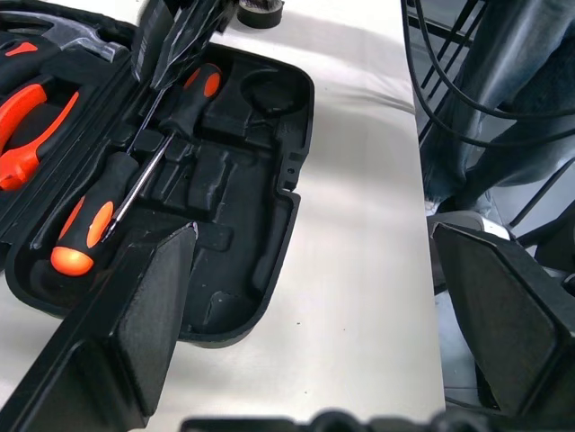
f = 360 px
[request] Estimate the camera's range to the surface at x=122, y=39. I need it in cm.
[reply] 30.3
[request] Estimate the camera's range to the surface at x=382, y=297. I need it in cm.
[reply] 23.5
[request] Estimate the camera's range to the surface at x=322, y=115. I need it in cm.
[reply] 32.0
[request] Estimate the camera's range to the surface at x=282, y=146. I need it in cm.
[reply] 26.2
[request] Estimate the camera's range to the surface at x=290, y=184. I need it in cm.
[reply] 23.9
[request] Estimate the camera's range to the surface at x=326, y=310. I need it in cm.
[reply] 22.3
